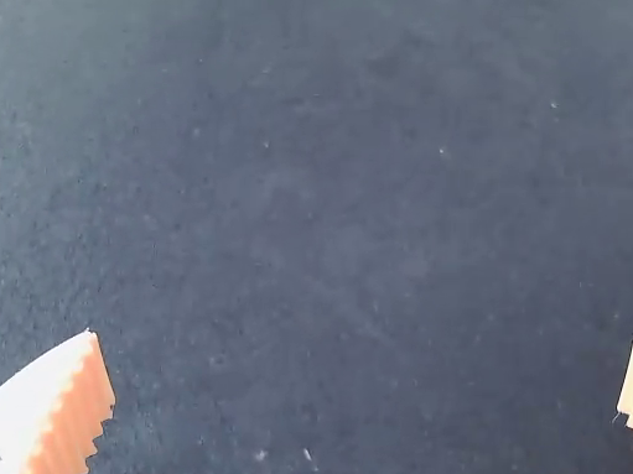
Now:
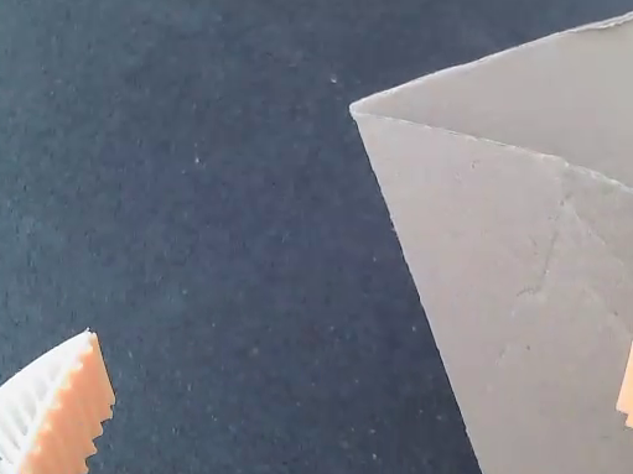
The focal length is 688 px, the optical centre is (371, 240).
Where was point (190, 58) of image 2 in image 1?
[428, 63]
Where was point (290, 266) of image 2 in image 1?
[521, 252]
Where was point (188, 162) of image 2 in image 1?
[433, 152]
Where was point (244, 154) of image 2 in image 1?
[482, 153]
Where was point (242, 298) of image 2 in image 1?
[480, 273]
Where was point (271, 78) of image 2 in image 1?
[501, 94]
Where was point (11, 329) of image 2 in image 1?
[252, 272]
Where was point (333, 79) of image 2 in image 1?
[553, 105]
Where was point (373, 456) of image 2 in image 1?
[579, 417]
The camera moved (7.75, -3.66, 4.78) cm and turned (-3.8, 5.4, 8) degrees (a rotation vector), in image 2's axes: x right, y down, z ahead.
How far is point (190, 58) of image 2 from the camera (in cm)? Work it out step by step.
In image 1: (428, 63)
Lens distortion: too large to triangulate
Estimated depth ~ 34.5 cm
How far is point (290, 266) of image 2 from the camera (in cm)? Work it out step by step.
In image 1: (521, 252)
Lens distortion: small
Corrected for the turn = (521, 252) rotated by (3.8, -5.4, -8) degrees = (452, 190)
Parallax in x = 452 - 290 = 162 px
Pixels from centre = 452 - 371 = 81 px
Depth = (focal length * move right - pixels from centre * move ahead) / parallax = (688 * 7.75 - 81 * 4.78) / 162 = (5332 - 387.18) / 162 = 4944.82 / 162 = 30.5 cm
